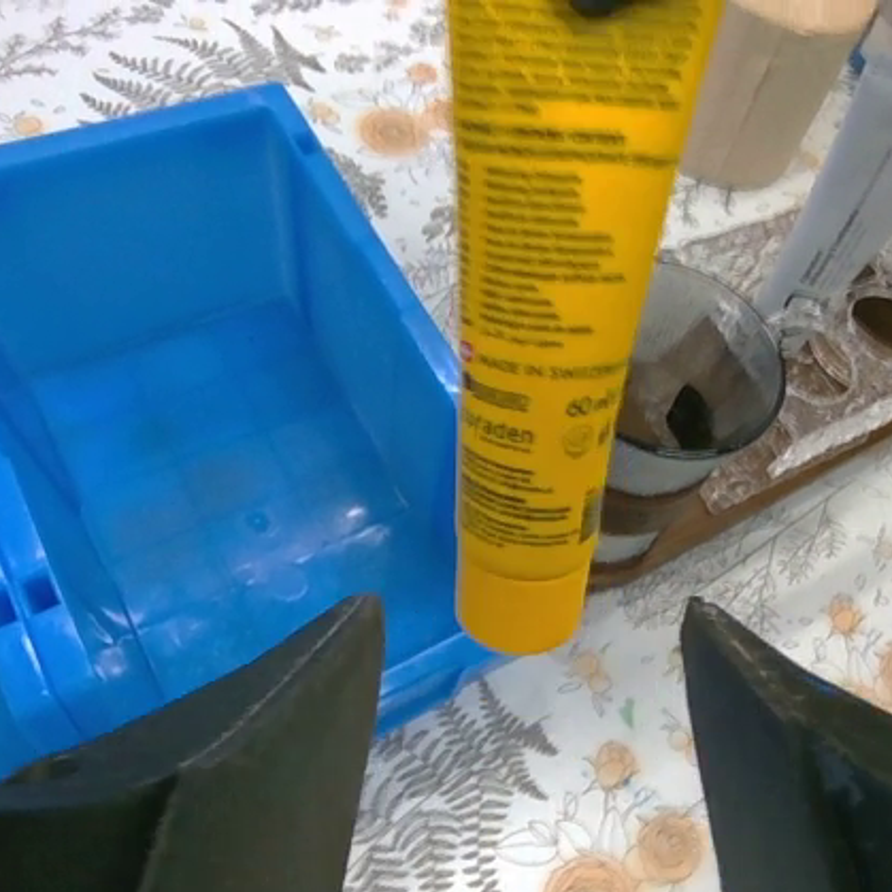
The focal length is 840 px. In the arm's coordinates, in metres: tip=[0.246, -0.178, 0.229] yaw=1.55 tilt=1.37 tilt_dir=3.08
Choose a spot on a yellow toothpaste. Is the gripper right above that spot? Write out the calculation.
Yellow toothpaste: at (571, 107)
Spot straight below the gripper: (433, 809)
Gap right in the image ≈ -0.006 m, ignoring height (the point only appears right of the landing spot because of the viewpoint)
Gap up in the image ≈ 0.055 m
Image right, in the arm's axes = (cos(yaw), sin(yaw)) = (cos(1.55), sin(1.55)) = (0.021, 1.000)
Image up, in the arm's axes = (-sin(yaw), cos(yaw)) = (-1.000, 0.021)
Move = gap right · image right + gap up · image up = -0.006 · (0.021, 1.000) + 0.055 · (-1.000, 0.021) = (-0.055, -0.005) m
Goal = tip + move = (0.246, -0.178) + (-0.055, -0.005) = (0.191, -0.183) m
Length of the move = √((-0.055)² + (-0.005)²) = 0.055 m
Lined up (within 0.02 m)? 0.055 ≥ 0.02, so no
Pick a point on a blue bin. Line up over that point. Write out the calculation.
Blue bin: at (194, 373)
Spot straight below the gripper: (433, 809)
Gap right in the image ≈ -0.126 m
Gap up in the image ≈ 0.189 m
Image right, in the arm's axes = (cos(yaw), sin(yaw)) = (cos(1.55), sin(1.55)) = (0.021, 1.000)
Image up, in the arm's axes = (-sin(yaw), cos(yaw)) = (-1.000, 0.021)
Move = gap right · image right + gap up · image up = -0.126 · (0.021, 1.000) + 0.189 · (-1.000, 0.021) = (-0.192, -0.122) m
Goal = tip + move = (0.246, -0.178) + (-0.192, -0.122) = (0.054, -0.300) m
Length of the move = √((-0.192)² + (-0.122)²) = 0.227 m
Lined up to begin with (within 0.02 m)? 0.227 ≥ 0.02, so no
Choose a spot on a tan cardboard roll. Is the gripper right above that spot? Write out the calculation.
Tan cardboard roll: at (780, 52)
Spot straight below the gripper: (433, 809)
Gap right in the image ≈ 0.148 m
Gap up in the image ≈ 0.371 m
Image right, in the arm's axes = (cos(yaw), sin(yaw)) = (cos(1.55), sin(1.55)) = (0.021, 1.000)
Image up, in the arm's axes = (-sin(yaw), cos(yaw)) = (-1.000, 0.021)
Move = gap right · image right + gap up · image up = 0.148 · (0.021, 1.000) + 0.371 · (-1.000, 0.021) = (-0.368, 0.156) m
Goal = tip + move = (0.246, -0.178) + (-0.368, 0.156) = (-0.122, -0.022) m
Length of the move = √((-0.368)² + 0.156²) = 0.400 m
Lined up (within 0.02 m)? 0.400 ≥ 0.02, so no
